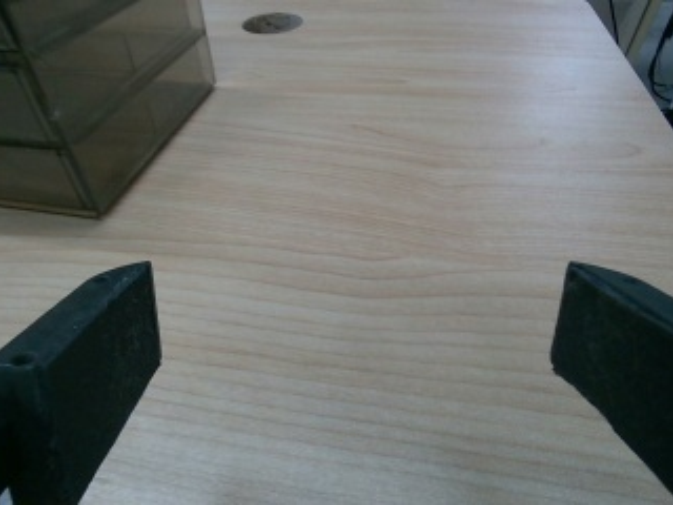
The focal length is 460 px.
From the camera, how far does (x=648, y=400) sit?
0.239 feet

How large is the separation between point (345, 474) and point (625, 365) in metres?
0.074

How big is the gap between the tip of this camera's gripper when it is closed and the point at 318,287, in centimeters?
5.5

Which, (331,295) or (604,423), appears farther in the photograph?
(331,295)

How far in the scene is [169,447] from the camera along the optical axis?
125 mm

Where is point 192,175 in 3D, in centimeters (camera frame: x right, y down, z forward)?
(-7.0, -3.7, 21.7)

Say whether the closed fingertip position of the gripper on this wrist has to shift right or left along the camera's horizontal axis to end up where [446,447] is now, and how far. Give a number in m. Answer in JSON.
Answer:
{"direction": "right", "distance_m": 0.026}

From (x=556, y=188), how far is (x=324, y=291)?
0.384 ft

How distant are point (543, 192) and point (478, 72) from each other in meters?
0.124

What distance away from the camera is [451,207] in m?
0.197

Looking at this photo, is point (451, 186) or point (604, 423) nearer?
point (604, 423)

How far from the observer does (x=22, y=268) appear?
174mm

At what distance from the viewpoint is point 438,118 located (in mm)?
251

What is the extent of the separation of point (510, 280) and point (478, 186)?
57 millimetres

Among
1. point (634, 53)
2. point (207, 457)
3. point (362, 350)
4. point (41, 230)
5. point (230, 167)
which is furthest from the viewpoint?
point (634, 53)

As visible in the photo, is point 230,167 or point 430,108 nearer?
point 230,167

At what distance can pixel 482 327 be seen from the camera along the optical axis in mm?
153

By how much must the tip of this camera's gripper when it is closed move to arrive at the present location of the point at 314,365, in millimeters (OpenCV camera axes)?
(-11, 27, 31)

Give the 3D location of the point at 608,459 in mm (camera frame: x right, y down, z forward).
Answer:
(72, 55, 122)

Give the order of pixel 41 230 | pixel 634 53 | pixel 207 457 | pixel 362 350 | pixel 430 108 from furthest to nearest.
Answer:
pixel 634 53, pixel 430 108, pixel 41 230, pixel 362 350, pixel 207 457

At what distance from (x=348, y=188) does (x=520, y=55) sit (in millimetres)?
186

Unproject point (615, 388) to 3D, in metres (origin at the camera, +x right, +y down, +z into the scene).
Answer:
(0.047, 0.023, 0.079)

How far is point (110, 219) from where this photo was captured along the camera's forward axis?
7.67 inches

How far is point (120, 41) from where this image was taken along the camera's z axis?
191 millimetres

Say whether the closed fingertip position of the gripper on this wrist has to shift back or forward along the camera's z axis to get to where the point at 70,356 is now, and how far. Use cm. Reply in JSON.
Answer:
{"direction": "back", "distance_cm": 5.0}

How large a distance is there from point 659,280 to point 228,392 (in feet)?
0.506

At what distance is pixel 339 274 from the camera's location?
0.559 ft
